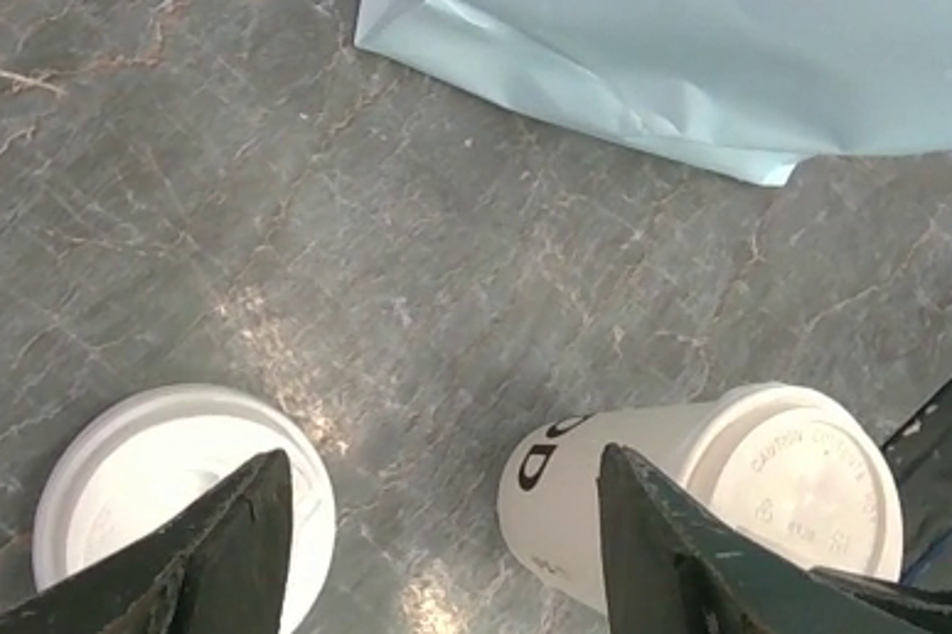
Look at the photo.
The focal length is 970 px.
L/R of the lid @ 170,443 w.r.t. gripper: Left.
the cup @ 776,458 separation from fingertips: 14.7 centimetres.
end effector to the lid @ 170,443 axial: 7.5 centimetres.
